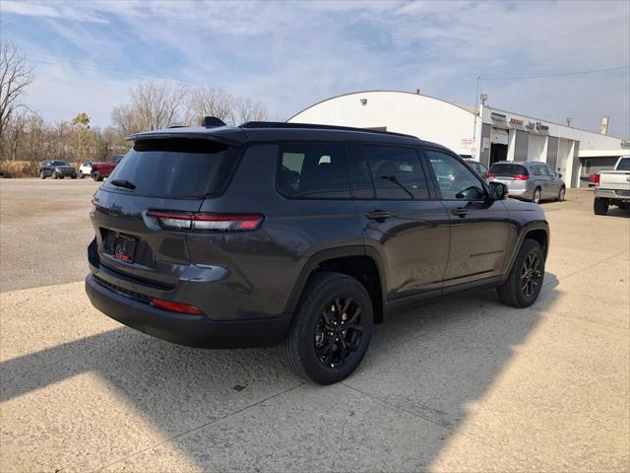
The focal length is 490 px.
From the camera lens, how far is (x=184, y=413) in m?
3.12

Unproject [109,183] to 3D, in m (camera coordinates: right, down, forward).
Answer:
(-1.53, -0.39, 3.67)

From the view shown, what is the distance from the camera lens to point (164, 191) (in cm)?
311

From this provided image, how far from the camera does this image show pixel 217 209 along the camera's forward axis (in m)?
2.88

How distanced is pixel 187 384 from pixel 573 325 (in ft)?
12.9

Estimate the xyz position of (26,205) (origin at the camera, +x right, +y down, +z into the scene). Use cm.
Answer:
(-869, -93, 1477)

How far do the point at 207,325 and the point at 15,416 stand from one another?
1370 millimetres

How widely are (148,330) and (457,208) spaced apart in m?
2.87

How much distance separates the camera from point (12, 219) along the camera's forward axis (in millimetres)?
11516

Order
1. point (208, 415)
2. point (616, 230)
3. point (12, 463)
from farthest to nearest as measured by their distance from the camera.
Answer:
point (616, 230), point (208, 415), point (12, 463)

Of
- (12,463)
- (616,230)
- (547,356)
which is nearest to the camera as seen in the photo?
(12,463)

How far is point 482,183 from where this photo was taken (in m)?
4.98

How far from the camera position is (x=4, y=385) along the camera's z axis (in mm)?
3453

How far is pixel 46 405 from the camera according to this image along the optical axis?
10.5 ft

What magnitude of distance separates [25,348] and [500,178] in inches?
726

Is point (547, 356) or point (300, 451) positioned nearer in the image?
point (300, 451)

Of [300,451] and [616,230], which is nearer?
[300,451]

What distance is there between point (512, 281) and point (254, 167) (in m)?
3.56

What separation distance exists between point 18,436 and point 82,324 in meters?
1.90

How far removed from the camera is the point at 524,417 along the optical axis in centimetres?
319

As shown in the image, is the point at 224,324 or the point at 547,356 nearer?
the point at 224,324

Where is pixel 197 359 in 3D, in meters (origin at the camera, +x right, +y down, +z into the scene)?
(-0.94, 0.98, 3.95)

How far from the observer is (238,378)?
3627 millimetres
